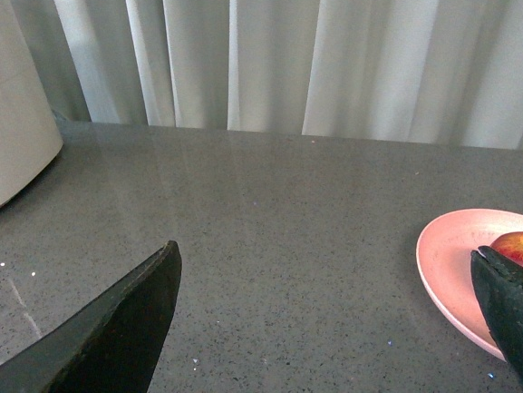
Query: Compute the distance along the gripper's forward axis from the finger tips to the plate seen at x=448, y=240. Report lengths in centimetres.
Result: 27.7 cm.
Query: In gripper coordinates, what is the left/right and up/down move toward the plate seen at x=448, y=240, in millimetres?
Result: Right 191 mm, then down 223 mm.
